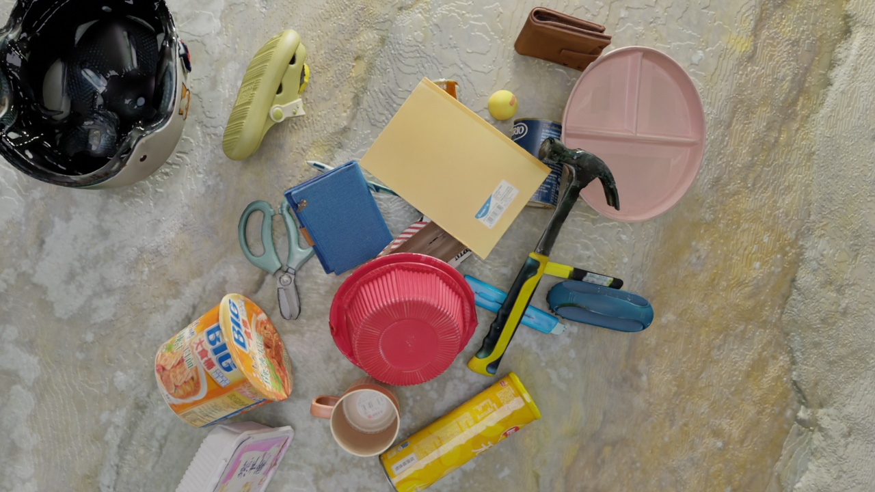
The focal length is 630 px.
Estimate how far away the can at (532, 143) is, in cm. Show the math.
Opposite edges: (535, 118), (540, 207)
True span ~ 11.9 cm
Span in the image = sqrt((540 - 535)**2 + (207 - 118)**2) = 89 px
Depth = focal length * true span / span in the image = 630 * 11.9 / 89 = 84.2 cm
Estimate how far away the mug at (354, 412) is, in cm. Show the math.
Opposite edges: (310, 412), (399, 412)
True span ~ 11.5 cm
Span in the image = 399 - 310 = 89 px
Depth = focal length * true span / span in the image = 630 * 11.5 / 89 = 81.4 cm
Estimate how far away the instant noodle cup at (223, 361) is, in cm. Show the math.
Opposite edges: (161, 394), (279, 335)
True span ~ 16.6 cm
Span in the image = sqrt((279 - 161)**2 + (394 - 335)**2) = 132 px
Depth = focal length * true span / span in the image = 630 * 16.6 / 132 = 79.2 cm
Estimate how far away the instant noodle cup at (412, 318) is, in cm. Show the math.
Opposite edges: (328, 320), (477, 321)
True span ~ 18.8 cm
Span in the image = sqrt((477 - 328)**2 + (321 - 320)**2) = 149 px
Depth = focal length * true span / span in the image = 630 * 18.8 / 149 = 79.5 cm
